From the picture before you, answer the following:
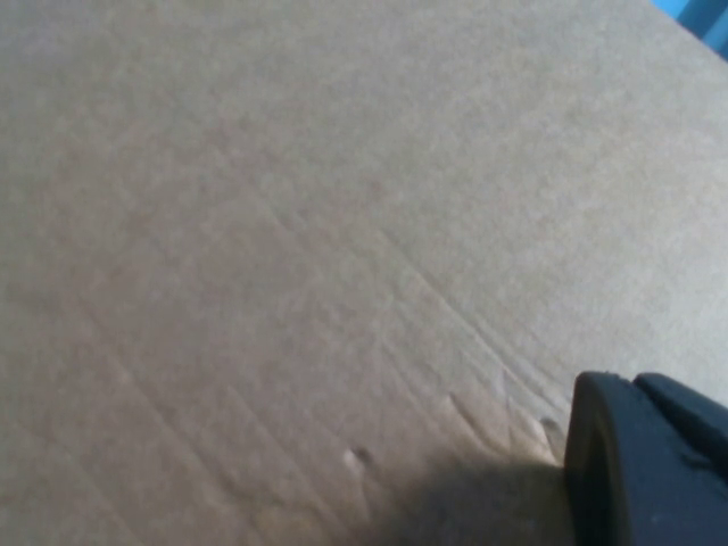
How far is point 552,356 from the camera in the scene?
9.8cm

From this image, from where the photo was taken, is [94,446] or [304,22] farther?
[304,22]

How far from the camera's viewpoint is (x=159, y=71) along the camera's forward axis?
0.354 feet

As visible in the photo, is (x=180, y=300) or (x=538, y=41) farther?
(x=538, y=41)

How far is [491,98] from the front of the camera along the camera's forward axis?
130 mm

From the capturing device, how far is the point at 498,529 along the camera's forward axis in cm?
8.1

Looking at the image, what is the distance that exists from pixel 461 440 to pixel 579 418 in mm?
17

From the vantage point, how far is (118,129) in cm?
9.9

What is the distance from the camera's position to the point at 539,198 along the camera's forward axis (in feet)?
0.385

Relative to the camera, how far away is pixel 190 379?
0.080m

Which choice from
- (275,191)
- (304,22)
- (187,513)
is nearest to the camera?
(187,513)

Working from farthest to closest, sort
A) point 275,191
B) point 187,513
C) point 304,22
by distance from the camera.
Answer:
point 304,22 → point 275,191 → point 187,513

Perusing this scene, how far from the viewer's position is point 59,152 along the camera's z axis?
0.093 meters

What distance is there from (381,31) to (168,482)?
0.308 feet

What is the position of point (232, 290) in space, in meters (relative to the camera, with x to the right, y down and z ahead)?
(-0.017, 0.001, 0.088)

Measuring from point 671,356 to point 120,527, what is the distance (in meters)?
0.080

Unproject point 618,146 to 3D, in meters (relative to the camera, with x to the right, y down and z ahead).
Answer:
(0.048, -0.026, 0.133)

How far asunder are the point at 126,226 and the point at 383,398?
4.0cm

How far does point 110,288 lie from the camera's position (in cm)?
8.4

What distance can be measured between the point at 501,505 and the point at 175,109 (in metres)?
0.072

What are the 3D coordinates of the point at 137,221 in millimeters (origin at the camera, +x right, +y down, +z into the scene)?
(-30, -8, 90)

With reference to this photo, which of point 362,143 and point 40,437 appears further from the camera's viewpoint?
point 362,143

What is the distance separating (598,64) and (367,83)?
5.7 cm
